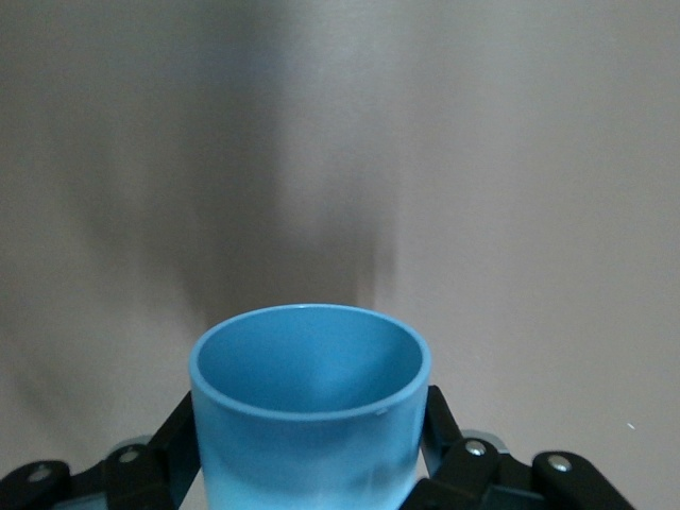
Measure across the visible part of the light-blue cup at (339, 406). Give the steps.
True size ≈ 6.9 cm
Endpoints: (193, 406), (424, 406)
Apparent size = 424 - 193 = 231 px
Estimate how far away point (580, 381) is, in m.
0.230
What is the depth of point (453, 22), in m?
0.204
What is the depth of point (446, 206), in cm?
21.1
